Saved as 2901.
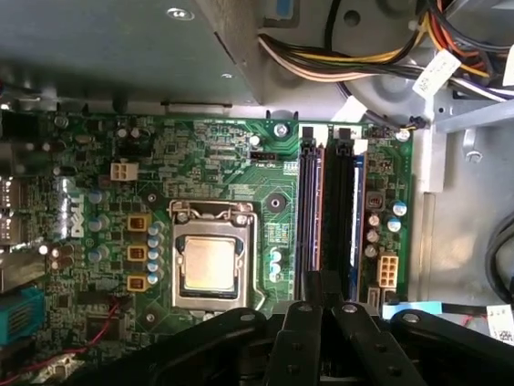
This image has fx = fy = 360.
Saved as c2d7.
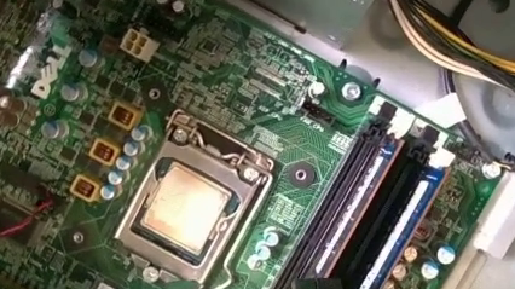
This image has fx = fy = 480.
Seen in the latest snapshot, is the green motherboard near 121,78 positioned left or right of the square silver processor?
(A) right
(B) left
(B) left

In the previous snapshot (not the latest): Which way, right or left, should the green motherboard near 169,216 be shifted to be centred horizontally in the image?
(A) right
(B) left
(A) right

